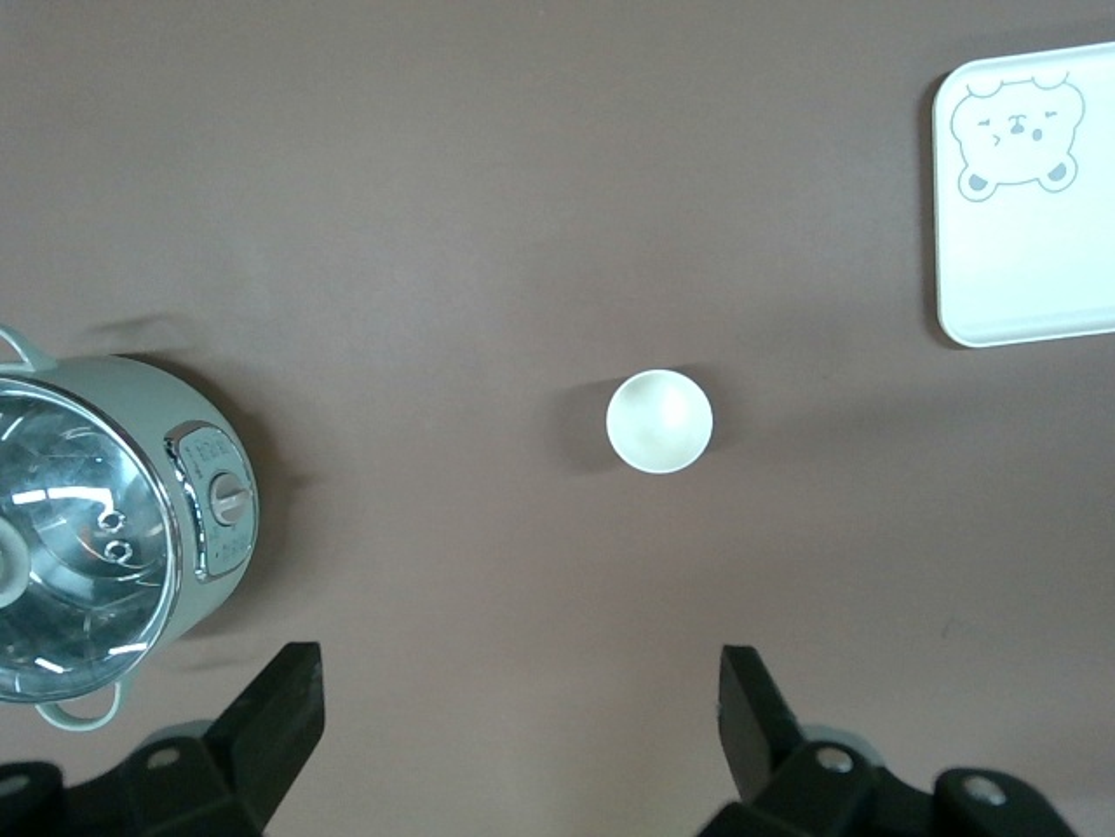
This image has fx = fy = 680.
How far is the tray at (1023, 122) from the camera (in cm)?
53.2
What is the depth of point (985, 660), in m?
0.608
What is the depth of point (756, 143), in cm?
54.1
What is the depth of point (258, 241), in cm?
56.0
